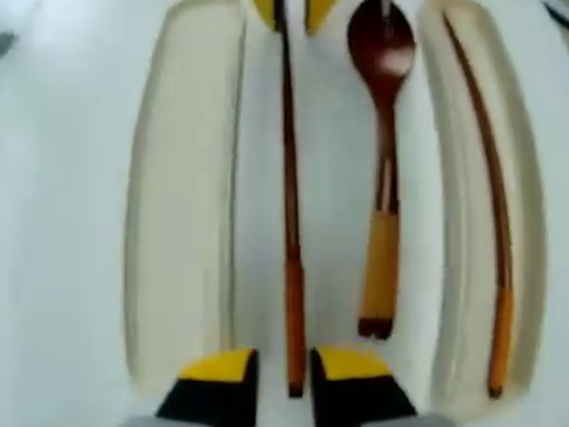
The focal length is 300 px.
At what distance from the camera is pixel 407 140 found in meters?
0.131

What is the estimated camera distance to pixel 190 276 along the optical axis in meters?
0.126

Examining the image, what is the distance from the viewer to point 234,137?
136mm

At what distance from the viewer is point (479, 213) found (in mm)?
122

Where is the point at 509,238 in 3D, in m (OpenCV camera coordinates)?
(0.111, 0.012, 0.114)

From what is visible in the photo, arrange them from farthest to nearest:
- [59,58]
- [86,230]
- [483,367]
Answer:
[59,58] > [86,230] > [483,367]

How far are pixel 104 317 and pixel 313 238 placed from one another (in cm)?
11.4

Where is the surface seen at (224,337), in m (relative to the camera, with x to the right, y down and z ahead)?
(-0.027, 0.055, 0.121)

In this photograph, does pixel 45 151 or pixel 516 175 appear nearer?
pixel 516 175

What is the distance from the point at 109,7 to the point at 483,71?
281mm

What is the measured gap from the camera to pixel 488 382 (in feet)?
0.341

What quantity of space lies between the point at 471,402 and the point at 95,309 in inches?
7.97

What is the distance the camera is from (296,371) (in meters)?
0.110

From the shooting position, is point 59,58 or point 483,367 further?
point 59,58

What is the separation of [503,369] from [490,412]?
3.1cm

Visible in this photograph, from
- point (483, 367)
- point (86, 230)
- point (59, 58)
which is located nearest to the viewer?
point (483, 367)

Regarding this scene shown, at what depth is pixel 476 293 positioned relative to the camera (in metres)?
0.115

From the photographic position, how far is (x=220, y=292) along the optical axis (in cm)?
12.4

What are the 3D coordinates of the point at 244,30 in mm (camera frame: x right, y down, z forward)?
(-24, -108, 149)

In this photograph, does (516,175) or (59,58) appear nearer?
(516,175)

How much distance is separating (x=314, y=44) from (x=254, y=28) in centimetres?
3.8

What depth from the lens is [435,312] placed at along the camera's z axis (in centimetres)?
11.7

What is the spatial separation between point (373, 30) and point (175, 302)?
0.168 meters
